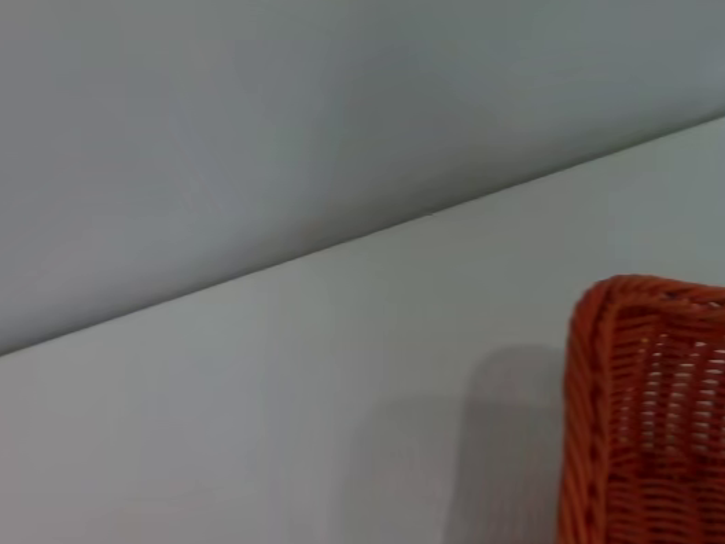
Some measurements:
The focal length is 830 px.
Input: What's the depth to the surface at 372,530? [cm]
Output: 34.0 centimeters.
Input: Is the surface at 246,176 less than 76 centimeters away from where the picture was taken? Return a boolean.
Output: True
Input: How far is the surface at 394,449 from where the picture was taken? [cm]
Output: 36.6 centimeters.
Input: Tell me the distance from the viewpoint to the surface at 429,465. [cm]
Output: 36.1 centimeters.
